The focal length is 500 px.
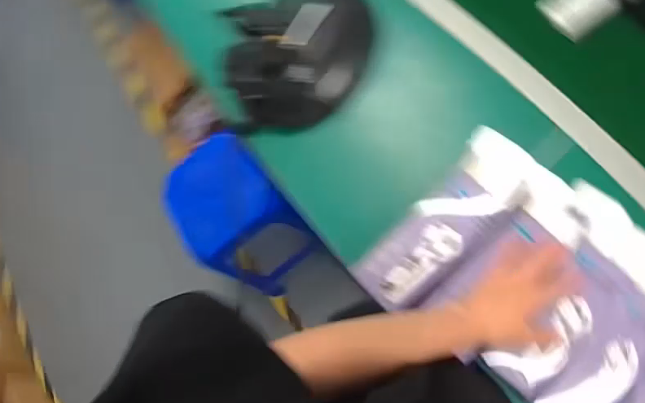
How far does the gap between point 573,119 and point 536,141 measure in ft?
0.201

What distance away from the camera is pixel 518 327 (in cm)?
52.9

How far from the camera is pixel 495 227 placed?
1.886 ft

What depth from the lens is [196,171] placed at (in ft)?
4.156

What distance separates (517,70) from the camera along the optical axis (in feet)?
2.136

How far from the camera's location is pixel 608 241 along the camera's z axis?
21.76 inches

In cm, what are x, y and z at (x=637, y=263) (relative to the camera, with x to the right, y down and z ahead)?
(38.8, 8.4, 53.5)

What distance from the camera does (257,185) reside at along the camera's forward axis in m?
1.249

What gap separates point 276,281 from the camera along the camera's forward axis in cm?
154.7

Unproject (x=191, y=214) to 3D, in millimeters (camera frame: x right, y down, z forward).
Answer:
(-335, 35, 1251)

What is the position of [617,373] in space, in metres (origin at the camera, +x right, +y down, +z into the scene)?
(0.337, 0.211, 0.492)

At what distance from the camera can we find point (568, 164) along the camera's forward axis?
617 millimetres

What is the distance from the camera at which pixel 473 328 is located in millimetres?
482
